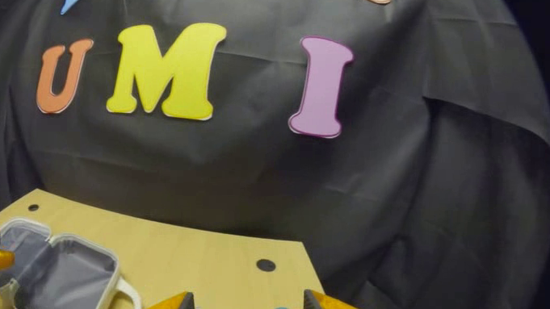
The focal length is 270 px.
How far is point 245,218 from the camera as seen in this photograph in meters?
0.84

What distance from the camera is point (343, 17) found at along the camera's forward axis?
0.75m

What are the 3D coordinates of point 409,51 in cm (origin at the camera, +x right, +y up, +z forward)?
(49.8, 45.6, 82.7)

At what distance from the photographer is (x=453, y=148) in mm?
806

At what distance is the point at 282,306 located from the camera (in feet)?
1.75

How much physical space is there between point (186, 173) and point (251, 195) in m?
0.22

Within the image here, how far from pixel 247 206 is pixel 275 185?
0.387 ft

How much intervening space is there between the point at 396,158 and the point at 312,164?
0.32m

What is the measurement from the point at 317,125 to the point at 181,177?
45.8 centimetres

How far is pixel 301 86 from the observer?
2.549 feet

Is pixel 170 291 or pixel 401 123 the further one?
pixel 401 123

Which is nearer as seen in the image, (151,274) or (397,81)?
(151,274)

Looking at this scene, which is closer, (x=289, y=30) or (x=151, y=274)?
(x=151, y=274)

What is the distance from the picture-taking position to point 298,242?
2.887 feet

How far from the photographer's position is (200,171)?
0.79 meters

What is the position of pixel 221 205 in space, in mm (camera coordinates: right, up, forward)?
(-170, -182, 825)

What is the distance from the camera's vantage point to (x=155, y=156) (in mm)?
763

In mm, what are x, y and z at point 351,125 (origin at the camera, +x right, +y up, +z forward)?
(247, 113, 831)

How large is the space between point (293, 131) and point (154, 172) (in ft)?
1.49

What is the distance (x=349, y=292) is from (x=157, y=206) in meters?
0.91

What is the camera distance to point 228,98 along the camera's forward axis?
2.513 feet
